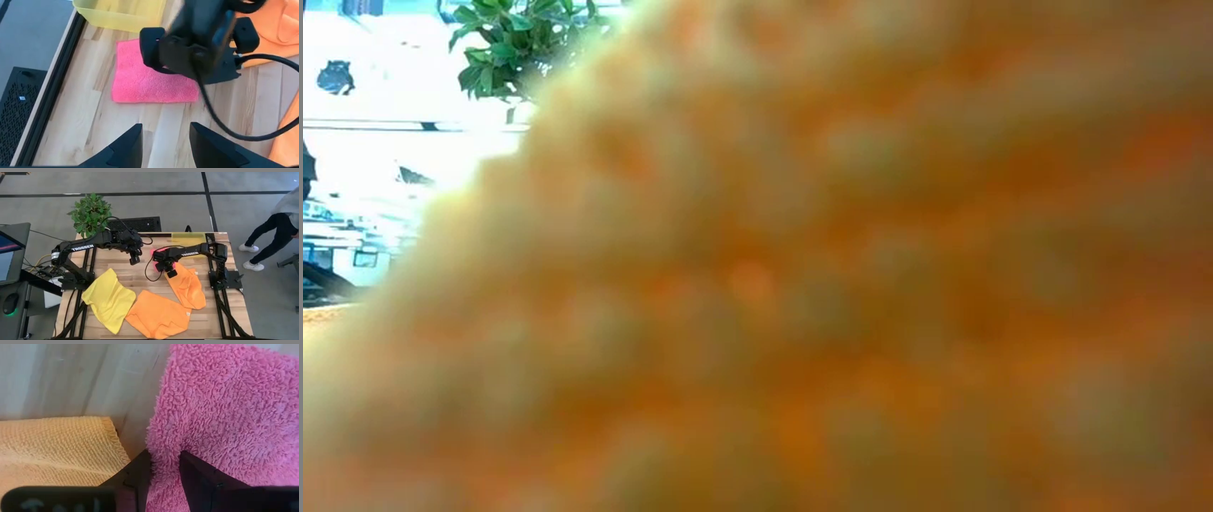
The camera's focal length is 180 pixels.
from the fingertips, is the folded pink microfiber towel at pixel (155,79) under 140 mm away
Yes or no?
No

